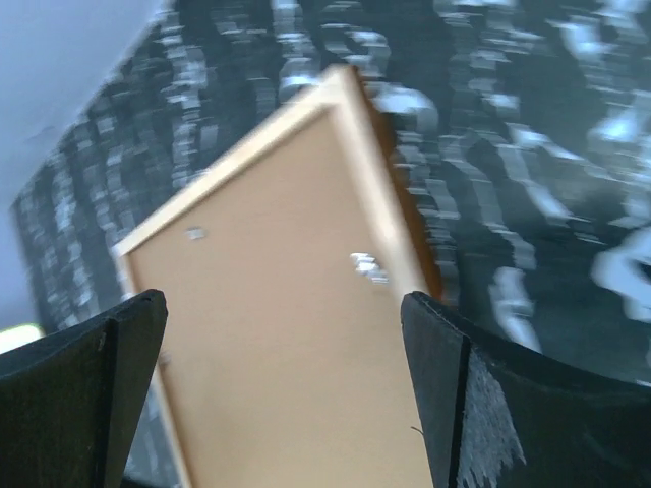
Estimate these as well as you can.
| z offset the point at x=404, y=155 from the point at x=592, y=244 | 52 mm |
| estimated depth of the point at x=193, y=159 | 371 mm |
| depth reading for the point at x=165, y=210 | 399 mm |
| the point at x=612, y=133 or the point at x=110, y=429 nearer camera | the point at x=110, y=429 |
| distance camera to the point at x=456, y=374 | 100 mm |
